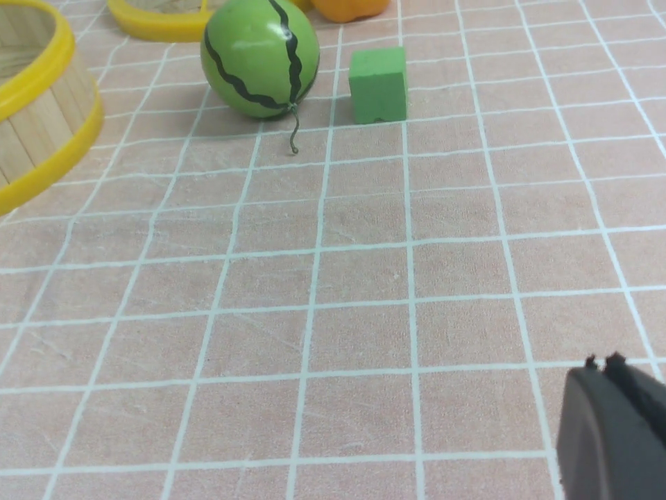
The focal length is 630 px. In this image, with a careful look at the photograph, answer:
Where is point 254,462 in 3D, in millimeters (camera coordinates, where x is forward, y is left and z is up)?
(247, 31, -83)

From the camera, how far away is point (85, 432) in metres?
0.269

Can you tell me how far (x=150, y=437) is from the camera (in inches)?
10.34

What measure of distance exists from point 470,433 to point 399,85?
233 mm

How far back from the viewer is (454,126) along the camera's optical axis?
400 millimetres

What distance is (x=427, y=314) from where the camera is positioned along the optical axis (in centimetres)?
29.0

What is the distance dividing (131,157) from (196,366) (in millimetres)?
193

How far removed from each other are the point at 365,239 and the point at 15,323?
183 mm

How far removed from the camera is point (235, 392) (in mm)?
273

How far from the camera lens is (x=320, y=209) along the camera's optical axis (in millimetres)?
358

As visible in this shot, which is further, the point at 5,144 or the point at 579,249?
the point at 5,144

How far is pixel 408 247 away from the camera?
1.064 ft

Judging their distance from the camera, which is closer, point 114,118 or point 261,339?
point 261,339

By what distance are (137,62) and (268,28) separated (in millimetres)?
192

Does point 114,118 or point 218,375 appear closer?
point 218,375

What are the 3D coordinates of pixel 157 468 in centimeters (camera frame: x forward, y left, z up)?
(25.1, 6.9, -8.7)

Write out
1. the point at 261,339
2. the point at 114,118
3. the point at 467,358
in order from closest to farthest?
the point at 467,358
the point at 261,339
the point at 114,118

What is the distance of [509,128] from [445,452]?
0.226m

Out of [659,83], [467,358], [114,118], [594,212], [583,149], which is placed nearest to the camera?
[467,358]

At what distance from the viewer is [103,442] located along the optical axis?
0.264 meters

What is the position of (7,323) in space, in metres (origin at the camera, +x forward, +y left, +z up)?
(0.325, 0.164, -0.037)

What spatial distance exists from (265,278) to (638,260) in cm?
18.2

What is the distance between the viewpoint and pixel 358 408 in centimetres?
25.8
